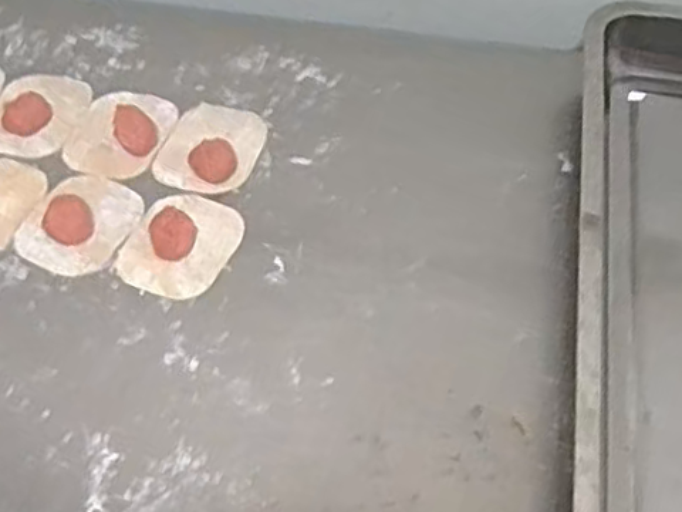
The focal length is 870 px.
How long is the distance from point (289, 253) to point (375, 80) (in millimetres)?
176

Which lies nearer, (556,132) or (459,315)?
(459,315)

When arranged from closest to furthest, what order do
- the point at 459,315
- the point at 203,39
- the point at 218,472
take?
the point at 218,472 → the point at 459,315 → the point at 203,39

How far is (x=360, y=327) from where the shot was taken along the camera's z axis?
22.74 inches

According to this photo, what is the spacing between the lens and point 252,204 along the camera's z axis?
0.633 metres

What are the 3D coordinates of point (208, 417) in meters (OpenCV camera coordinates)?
(-0.084, 0.102, 0.546)

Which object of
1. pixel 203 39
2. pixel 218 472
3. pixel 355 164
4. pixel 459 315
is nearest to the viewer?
pixel 218 472

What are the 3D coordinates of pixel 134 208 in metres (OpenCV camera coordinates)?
(-0.151, -0.035, 0.632)

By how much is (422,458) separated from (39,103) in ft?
1.340

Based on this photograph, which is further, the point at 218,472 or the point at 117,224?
the point at 117,224

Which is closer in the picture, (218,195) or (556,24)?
(218,195)

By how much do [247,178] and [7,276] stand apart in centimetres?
18.3

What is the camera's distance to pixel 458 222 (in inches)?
24.40

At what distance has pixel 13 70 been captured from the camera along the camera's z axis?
704 mm

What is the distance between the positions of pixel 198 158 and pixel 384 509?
0.959 ft

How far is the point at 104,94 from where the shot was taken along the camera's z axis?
693 millimetres

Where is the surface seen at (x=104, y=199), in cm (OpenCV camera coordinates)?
(-17.3, -4.1, 63.5)

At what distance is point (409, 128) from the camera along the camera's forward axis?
0.669 metres

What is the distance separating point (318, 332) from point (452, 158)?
176mm

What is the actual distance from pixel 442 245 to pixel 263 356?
0.485 feet

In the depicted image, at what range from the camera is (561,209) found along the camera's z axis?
62.5cm

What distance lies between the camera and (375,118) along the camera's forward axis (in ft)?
2.216

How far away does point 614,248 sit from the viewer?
1.995 feet
